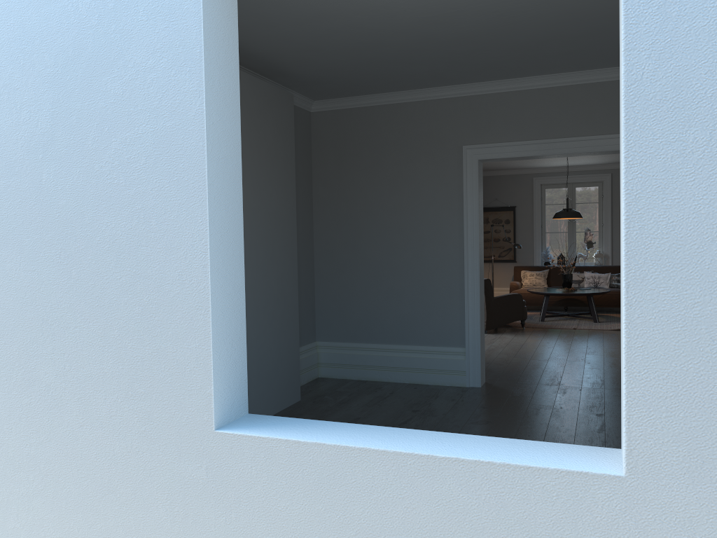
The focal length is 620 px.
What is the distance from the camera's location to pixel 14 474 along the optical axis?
2.27 m

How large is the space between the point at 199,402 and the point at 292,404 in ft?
10.9

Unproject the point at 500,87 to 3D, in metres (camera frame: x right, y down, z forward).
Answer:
(1.25, -1.56, 5.48)

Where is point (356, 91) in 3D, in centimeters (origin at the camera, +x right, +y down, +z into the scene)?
(-2, -160, 574)

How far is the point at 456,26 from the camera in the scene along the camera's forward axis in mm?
4057

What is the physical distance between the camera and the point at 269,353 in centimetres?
484

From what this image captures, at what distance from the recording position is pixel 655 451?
1484 millimetres

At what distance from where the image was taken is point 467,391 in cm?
551

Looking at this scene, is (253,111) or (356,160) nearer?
(253,111)

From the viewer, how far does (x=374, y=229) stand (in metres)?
6.00

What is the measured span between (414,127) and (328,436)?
4391 millimetres

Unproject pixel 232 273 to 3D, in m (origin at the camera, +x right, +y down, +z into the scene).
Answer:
(-0.41, 0.03, 2.04)

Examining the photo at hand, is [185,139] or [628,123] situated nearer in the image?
[628,123]

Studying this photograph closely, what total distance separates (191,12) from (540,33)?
3.02 m

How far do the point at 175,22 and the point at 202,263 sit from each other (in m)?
0.75

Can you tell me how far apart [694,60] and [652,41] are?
104 millimetres

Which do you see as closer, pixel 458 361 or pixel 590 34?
pixel 590 34

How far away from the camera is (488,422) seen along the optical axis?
4.57m

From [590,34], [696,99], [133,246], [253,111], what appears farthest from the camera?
[253,111]

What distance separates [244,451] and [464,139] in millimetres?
4324

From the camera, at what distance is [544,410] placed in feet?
15.9

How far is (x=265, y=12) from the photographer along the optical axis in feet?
12.2

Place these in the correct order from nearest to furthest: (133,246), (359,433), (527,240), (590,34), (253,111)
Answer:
(359,433)
(133,246)
(590,34)
(253,111)
(527,240)
